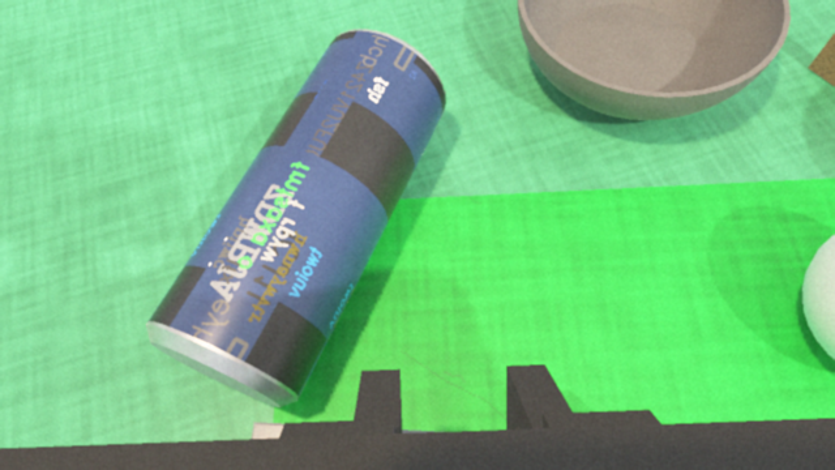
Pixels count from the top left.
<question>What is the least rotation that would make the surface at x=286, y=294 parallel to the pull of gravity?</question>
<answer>53°</answer>
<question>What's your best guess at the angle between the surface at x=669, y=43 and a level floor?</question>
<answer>0°</answer>
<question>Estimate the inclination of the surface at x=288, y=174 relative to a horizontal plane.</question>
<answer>2°</answer>
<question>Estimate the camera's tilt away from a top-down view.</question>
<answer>27°</answer>
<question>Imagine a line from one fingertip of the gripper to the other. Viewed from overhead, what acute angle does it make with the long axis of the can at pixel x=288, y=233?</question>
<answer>65°</answer>
